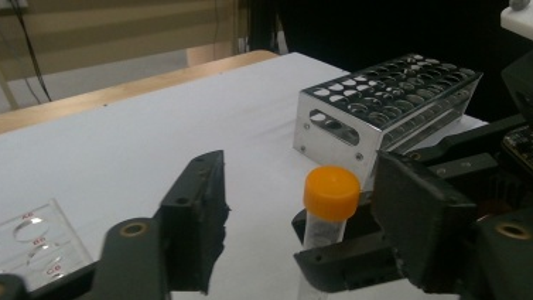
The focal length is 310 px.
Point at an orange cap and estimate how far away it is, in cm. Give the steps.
Pixel: (331, 188)
Opposite edges: (304, 193), (359, 193)
Span in pixels = 359 - 304 = 55 px
Actual span ≈ 2.1 cm
Distance from the camera = focal length · actual span / span in pixels = 310 · 2.1 / 55 = 11.8 cm
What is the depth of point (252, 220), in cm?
27.9
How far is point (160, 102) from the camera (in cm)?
44.3
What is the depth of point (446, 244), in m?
0.07
